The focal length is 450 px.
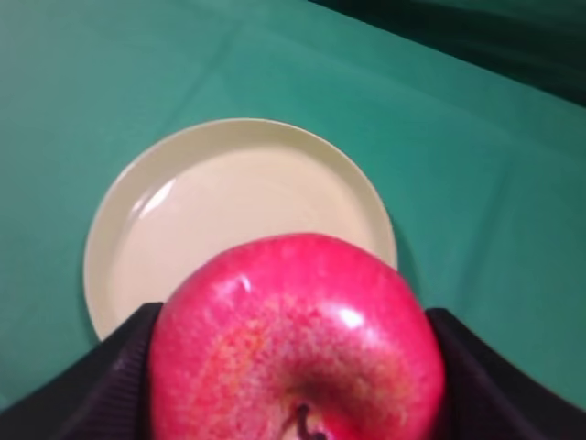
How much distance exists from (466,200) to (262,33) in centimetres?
20.8

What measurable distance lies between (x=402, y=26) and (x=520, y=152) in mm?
149

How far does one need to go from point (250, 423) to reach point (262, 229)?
0.213 metres

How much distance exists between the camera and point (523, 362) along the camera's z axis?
10.18 inches

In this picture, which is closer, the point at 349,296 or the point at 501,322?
the point at 349,296

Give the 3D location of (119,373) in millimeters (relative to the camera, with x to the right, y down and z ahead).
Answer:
(-33, 31, 87)

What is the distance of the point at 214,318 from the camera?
0.286 ft

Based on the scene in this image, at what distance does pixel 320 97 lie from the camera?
34.0cm

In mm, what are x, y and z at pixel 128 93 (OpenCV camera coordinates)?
(-125, -91, 348)

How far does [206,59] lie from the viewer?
360 mm

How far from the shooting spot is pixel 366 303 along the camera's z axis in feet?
0.289

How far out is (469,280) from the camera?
10.99 inches

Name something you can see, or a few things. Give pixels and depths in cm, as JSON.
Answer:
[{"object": "apple", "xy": [293, 339], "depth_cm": 8.5}, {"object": "pale yellow plate", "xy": [229, 202], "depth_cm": 30.2}]

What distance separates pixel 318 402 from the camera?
86mm

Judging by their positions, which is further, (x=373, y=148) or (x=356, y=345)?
(x=373, y=148)

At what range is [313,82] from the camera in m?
0.346

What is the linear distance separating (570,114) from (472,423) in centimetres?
31.2

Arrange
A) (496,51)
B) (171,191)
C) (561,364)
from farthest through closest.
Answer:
(496,51)
(171,191)
(561,364)
